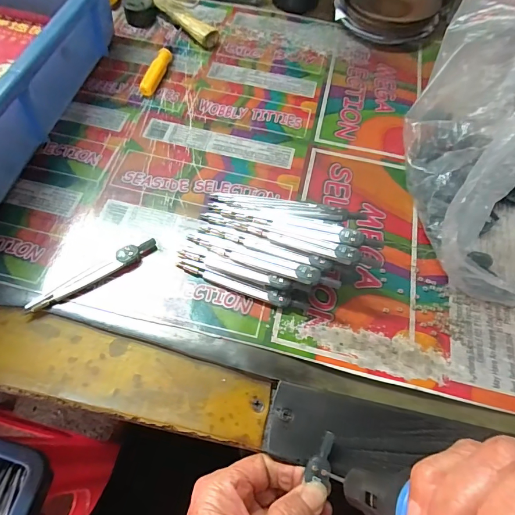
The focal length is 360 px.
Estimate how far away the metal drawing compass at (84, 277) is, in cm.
29.2
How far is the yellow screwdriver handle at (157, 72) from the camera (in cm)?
40.9
